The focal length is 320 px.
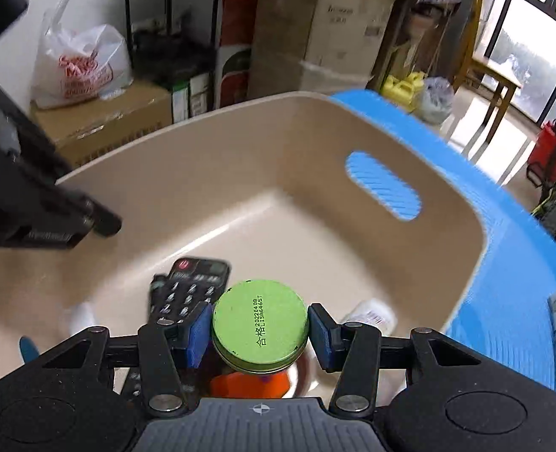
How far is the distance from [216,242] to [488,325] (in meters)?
0.30

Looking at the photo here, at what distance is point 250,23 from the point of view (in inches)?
36.09

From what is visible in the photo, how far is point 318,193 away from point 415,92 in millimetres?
1407

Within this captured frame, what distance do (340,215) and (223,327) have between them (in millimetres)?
213

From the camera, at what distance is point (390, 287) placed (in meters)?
0.28

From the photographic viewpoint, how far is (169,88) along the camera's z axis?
0.93 metres

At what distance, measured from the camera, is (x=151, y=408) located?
5.3 centimetres

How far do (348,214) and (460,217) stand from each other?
114mm

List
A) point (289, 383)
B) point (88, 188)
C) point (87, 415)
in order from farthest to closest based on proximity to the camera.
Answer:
point (289, 383)
point (88, 188)
point (87, 415)

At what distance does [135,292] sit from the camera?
24.3 centimetres

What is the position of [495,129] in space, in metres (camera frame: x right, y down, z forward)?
(1.323, -0.594, 1.526)

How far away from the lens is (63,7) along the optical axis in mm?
604

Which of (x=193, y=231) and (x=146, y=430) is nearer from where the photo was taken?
(x=146, y=430)

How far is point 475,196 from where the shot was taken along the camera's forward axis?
0.42m

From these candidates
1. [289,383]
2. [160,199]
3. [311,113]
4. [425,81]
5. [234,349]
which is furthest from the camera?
[425,81]

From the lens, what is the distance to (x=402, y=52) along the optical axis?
123.6 centimetres

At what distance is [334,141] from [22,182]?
24.5cm

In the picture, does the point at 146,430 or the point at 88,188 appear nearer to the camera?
the point at 146,430

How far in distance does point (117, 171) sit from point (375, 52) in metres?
1.12

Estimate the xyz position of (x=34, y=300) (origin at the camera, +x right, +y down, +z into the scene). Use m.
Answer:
(-0.159, 0.047, 0.158)

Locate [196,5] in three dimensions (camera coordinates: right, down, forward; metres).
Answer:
(-0.263, -0.752, 0.857)

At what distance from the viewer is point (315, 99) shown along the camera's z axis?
0.26m

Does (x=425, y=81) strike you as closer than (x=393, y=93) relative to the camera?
No
